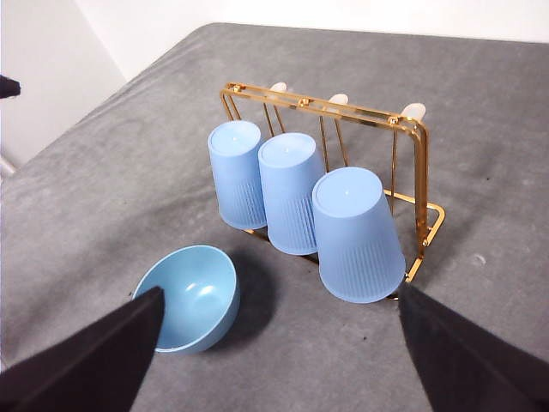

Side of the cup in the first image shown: right.
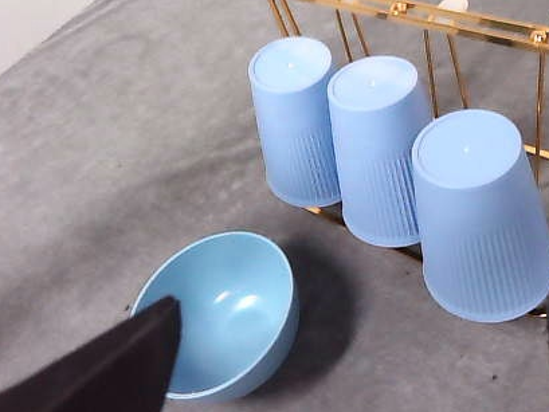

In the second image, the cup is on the right.
